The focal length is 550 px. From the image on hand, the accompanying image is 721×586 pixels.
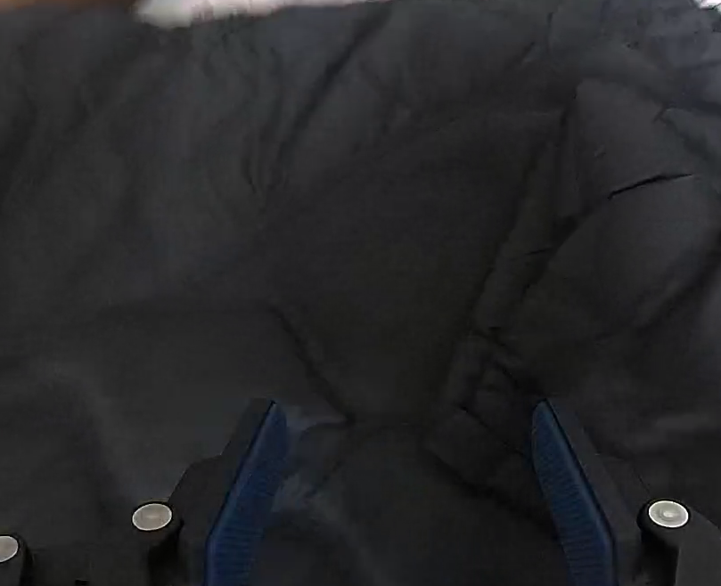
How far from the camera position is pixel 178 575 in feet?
0.21

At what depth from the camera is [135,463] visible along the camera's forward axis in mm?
136

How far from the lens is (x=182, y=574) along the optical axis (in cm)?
6.5

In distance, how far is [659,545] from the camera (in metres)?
0.06

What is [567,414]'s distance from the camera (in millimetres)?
94

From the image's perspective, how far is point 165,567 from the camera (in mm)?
66

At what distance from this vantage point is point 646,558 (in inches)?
2.43

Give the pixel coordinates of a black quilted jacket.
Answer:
[410, 178]

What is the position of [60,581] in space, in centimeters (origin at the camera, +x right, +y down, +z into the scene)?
(-4.2, 4.0, 6.1)

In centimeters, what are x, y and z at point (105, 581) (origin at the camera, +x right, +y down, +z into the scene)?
(-3.3, 3.6, 5.7)

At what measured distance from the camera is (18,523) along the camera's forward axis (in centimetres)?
13.0
